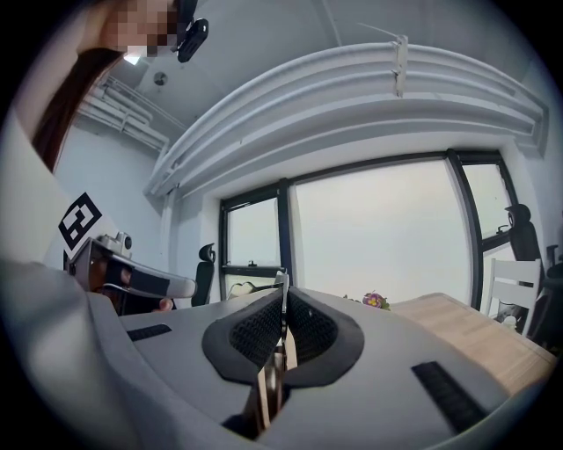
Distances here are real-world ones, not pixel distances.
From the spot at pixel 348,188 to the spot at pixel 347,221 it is 30.1 cm.
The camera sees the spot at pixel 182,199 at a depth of 173.2 cm.
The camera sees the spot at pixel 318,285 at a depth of 108.3 cm.
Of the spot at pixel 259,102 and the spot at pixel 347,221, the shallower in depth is the spot at pixel 259,102.
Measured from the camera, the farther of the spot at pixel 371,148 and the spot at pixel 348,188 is the spot at pixel 348,188.
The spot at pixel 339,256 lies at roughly 104.4 cm from the camera.
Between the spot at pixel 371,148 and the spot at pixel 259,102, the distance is 88.4 cm.
